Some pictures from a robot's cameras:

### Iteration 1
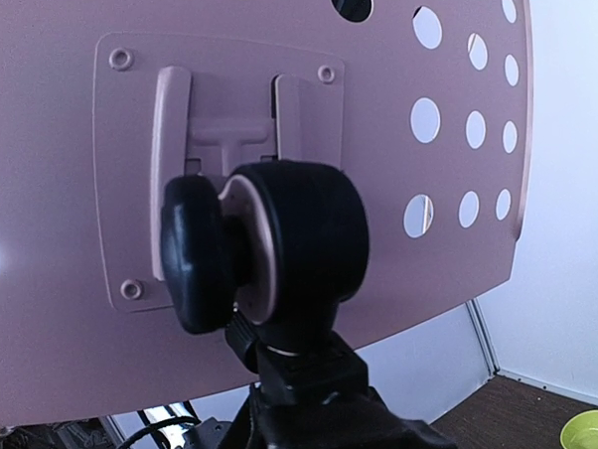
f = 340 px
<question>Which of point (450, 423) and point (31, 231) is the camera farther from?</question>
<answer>Point (450, 423)</answer>
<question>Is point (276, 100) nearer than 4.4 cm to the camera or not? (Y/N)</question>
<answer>N</answer>

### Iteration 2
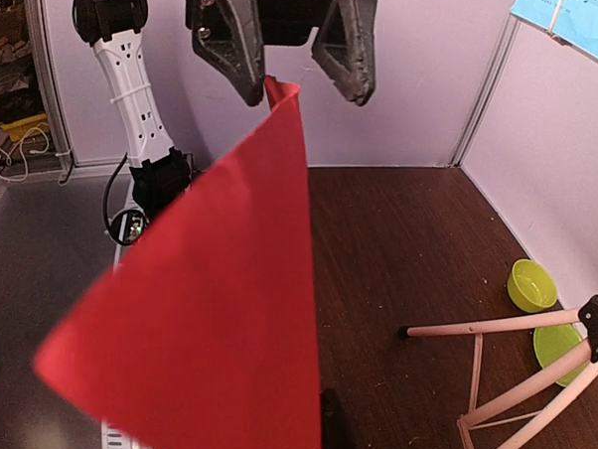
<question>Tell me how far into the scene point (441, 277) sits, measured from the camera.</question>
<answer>About 57.1 cm</answer>
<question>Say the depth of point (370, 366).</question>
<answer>About 44.0 cm</answer>
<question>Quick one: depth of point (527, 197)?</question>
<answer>About 66.8 cm</answer>
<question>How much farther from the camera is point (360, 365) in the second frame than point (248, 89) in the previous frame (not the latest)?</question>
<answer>35.6 cm</answer>
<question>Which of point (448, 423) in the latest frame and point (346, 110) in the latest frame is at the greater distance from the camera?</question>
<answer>Point (346, 110) in the latest frame</answer>
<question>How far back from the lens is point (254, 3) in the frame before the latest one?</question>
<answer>About 7.6 cm</answer>
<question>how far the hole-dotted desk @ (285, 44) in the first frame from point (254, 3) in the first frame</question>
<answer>About 1.5 cm</answer>
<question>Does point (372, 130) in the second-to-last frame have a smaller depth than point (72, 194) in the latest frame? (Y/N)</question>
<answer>Y</answer>
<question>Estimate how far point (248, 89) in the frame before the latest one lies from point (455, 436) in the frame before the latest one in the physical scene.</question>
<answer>About 87.1 cm</answer>
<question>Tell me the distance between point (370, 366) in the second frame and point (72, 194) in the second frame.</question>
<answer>About 64.6 cm</answer>
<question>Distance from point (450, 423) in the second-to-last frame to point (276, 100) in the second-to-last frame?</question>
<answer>About 90.8 cm</answer>
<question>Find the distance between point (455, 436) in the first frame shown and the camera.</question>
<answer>About 63.9 cm</answer>
